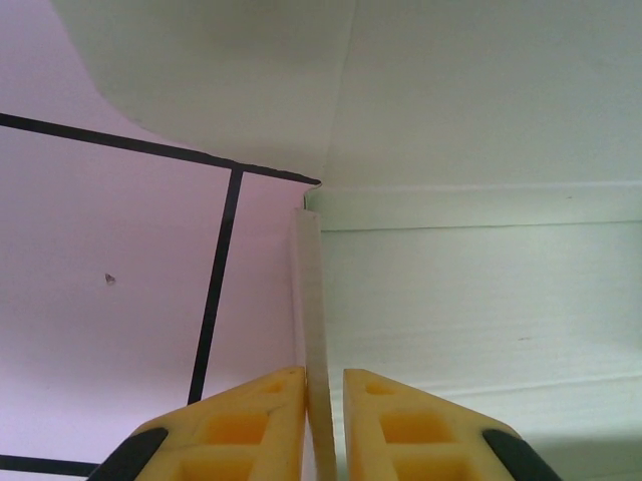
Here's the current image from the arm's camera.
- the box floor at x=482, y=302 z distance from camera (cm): 13.8
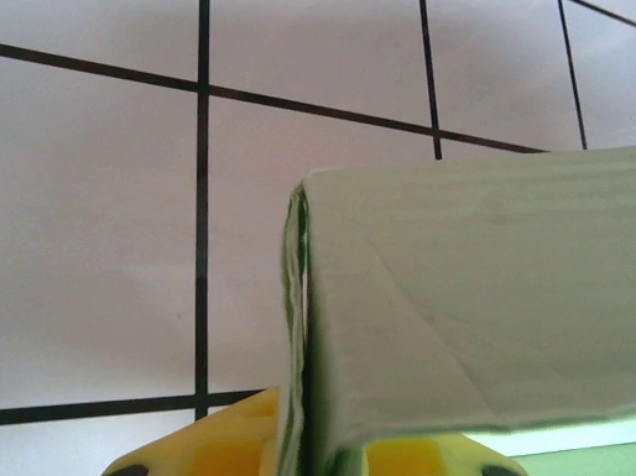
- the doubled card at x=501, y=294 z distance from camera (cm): 5.9
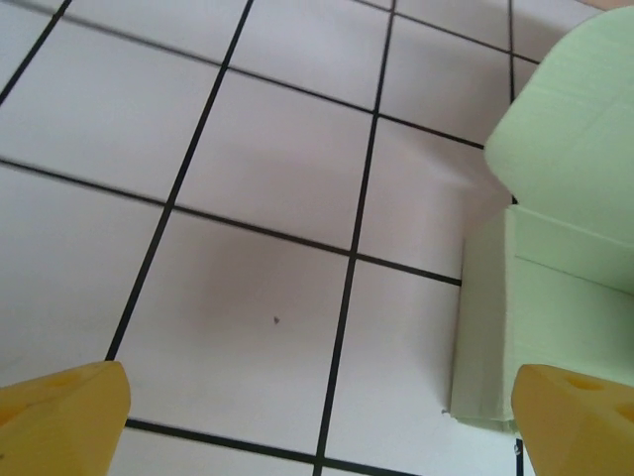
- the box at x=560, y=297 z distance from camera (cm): 23.2
